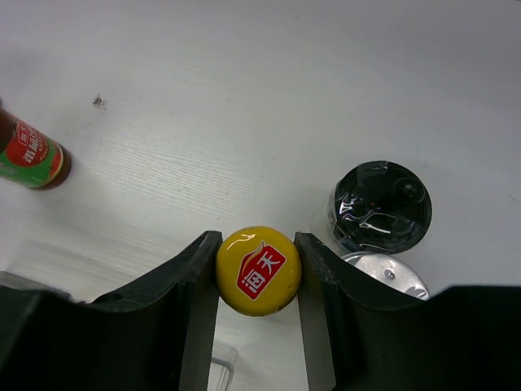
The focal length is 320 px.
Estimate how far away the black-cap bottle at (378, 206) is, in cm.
19.4
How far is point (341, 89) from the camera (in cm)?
34.3
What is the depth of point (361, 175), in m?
0.205
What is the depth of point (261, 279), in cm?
11.4
